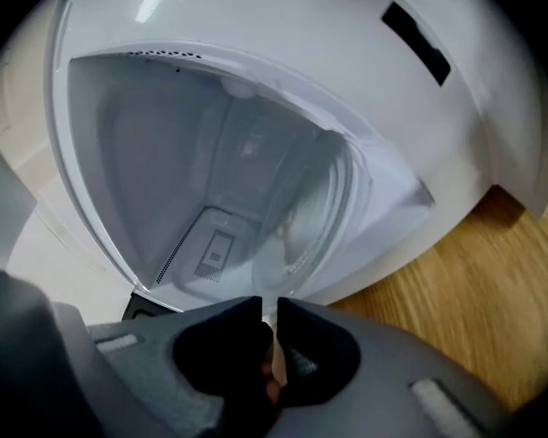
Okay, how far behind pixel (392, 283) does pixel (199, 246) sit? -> 0.212 metres
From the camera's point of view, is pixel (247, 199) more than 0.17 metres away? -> yes
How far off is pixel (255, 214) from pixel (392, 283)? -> 0.343 metres
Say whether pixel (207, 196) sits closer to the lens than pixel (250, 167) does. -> no
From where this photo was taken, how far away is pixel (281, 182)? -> 0.316 metres
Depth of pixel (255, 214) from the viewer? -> 0.391 metres
